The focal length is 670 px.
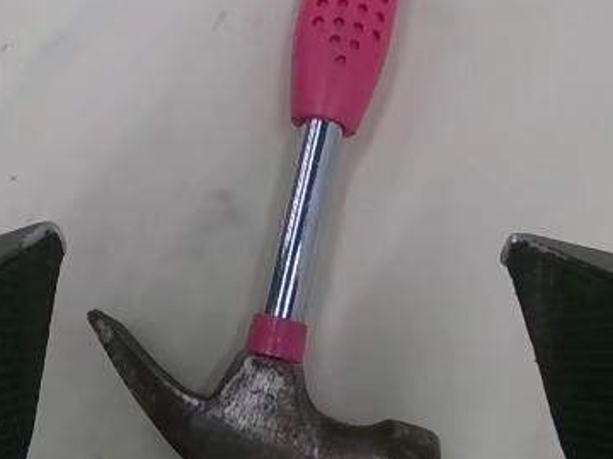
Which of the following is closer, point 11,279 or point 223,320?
point 11,279

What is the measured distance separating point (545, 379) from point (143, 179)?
0.304 feet

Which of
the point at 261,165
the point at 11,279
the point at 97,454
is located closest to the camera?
the point at 11,279

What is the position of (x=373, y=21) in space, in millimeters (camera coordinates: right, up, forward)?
(15, 47, 151)

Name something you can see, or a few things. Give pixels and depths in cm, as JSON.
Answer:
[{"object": "pink-handled hammer", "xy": [290, 424], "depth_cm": 13.0}]

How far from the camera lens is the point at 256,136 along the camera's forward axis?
153 mm

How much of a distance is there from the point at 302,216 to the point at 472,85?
5.4 centimetres

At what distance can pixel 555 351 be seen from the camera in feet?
0.303

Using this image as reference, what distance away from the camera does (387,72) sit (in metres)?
0.159

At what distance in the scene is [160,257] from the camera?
0.473 ft

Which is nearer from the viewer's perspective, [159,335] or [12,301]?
[12,301]

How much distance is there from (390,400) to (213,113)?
74 millimetres

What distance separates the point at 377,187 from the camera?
152 millimetres

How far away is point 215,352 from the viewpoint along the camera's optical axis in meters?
0.140

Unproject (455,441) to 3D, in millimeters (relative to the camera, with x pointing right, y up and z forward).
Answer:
(29, -42, 138)

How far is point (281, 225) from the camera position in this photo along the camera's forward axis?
148mm

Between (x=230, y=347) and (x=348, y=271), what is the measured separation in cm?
3.0

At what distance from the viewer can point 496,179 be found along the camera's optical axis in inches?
6.07
